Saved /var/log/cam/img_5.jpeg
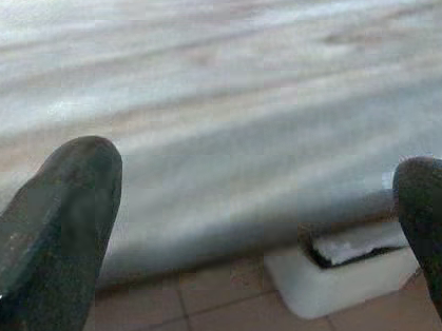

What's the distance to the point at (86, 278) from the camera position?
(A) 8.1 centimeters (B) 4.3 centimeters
(A)
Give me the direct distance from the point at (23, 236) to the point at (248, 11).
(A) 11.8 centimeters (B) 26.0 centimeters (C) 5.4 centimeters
(B)
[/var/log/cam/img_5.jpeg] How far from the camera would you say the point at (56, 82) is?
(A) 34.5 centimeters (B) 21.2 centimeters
(B)
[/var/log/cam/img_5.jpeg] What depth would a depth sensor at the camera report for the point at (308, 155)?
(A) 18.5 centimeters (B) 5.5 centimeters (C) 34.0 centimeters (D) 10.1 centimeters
(A)
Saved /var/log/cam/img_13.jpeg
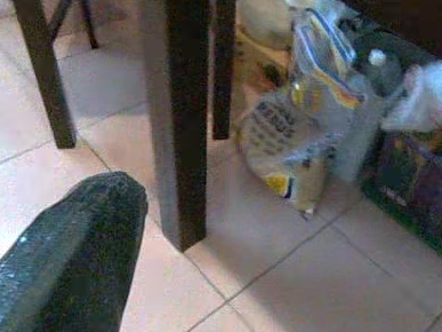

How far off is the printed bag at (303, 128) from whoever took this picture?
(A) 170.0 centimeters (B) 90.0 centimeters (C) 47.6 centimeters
(B)
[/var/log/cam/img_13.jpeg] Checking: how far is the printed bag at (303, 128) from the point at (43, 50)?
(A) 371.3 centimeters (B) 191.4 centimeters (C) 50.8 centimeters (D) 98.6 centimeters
(C)
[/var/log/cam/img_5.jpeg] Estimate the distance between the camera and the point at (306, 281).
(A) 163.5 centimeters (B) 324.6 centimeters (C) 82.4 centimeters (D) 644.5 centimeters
(C)
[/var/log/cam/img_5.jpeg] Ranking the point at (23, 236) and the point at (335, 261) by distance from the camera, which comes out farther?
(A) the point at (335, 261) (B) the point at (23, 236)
(A)
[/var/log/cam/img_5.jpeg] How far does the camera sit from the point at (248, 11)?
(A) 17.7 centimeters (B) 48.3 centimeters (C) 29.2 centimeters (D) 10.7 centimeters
(C)
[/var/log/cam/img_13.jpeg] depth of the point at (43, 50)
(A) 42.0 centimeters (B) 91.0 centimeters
(B)
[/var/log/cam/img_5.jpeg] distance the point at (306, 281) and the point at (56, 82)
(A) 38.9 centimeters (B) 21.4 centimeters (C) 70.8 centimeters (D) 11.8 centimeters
(C)
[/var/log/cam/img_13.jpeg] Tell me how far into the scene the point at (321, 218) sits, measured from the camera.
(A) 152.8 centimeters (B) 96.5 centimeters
(B)
